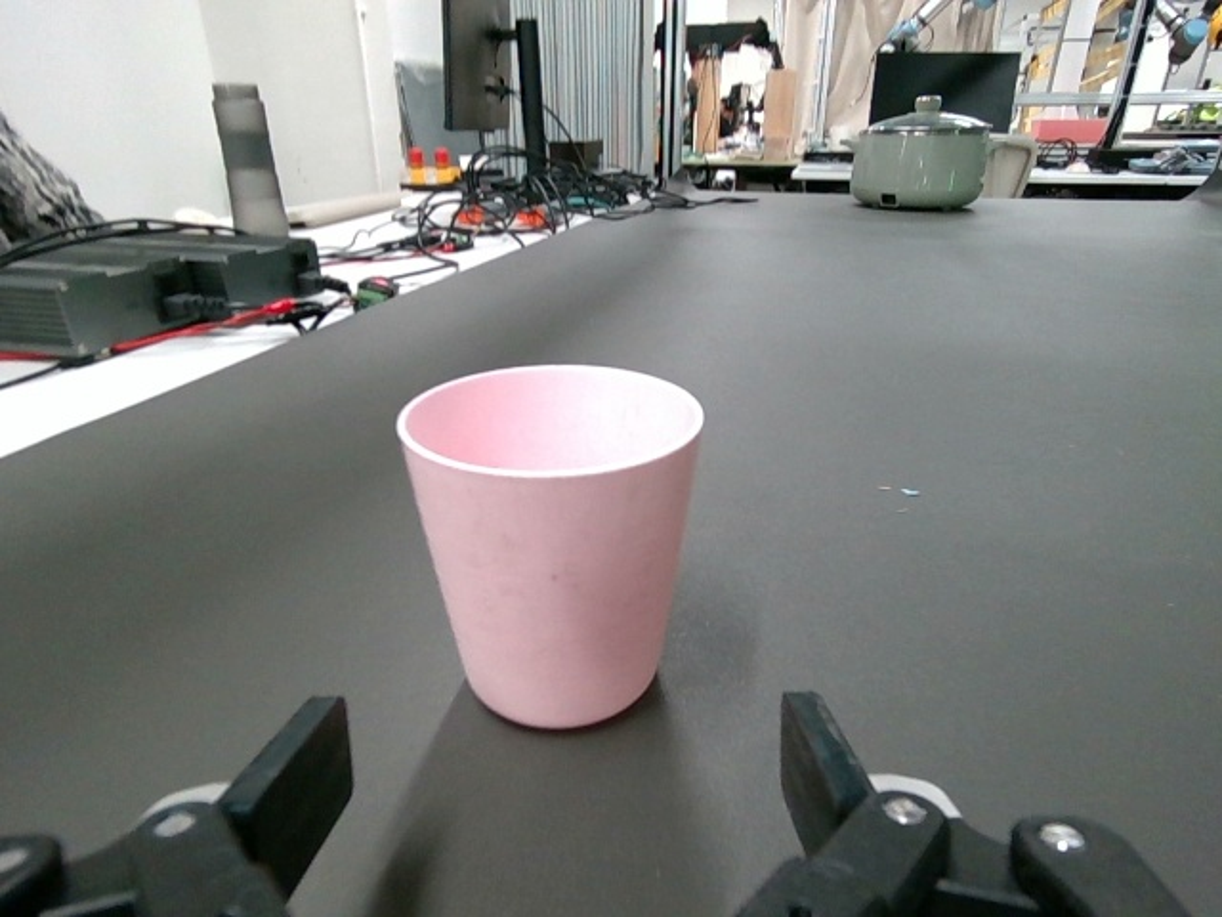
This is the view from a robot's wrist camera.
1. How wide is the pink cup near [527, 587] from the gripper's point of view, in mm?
62
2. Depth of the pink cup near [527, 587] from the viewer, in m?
0.172
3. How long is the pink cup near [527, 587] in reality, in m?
0.101
